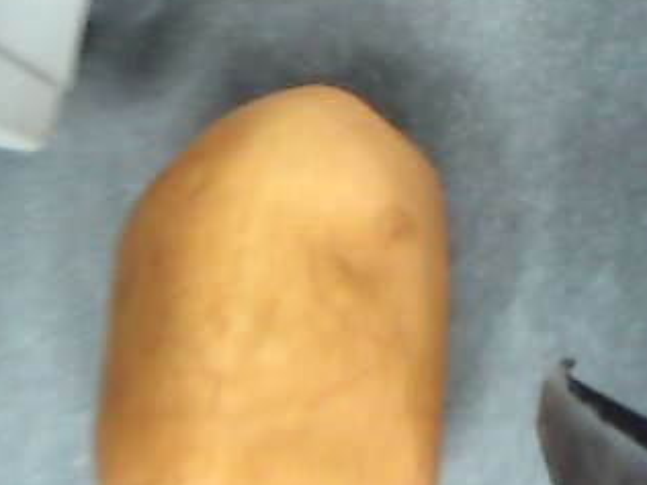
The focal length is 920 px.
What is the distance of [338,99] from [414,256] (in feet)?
0.100

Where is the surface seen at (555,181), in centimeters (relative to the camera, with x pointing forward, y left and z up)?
(19.4, -4.7, 1.3)

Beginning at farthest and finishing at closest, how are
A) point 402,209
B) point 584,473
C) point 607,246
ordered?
point 607,246 → point 402,209 → point 584,473

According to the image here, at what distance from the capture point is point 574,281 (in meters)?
0.192

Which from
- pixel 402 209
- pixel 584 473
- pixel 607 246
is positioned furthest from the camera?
pixel 607 246

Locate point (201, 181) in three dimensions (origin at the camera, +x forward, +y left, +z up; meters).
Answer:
(0.147, 0.020, 0.010)

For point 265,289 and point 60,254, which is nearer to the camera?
point 265,289

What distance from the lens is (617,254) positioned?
7.54 inches

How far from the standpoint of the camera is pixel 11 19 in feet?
0.454

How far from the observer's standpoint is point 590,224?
19.2 centimetres

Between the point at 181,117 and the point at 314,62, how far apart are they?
3.1 cm

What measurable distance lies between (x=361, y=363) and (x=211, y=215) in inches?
1.26

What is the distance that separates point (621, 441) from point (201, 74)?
0.122m

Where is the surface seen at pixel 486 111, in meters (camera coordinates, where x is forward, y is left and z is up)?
(0.196, -0.034, 0.027)

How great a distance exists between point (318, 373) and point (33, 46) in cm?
7.1

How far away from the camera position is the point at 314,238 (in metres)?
0.141

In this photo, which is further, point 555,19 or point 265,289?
point 555,19

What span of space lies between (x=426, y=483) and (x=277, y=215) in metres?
0.048

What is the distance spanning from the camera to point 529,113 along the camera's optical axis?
0.195 metres

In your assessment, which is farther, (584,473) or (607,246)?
(607,246)

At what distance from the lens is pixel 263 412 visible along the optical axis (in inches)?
5.35

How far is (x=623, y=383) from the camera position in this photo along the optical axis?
0.190 metres

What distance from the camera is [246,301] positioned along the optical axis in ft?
0.452
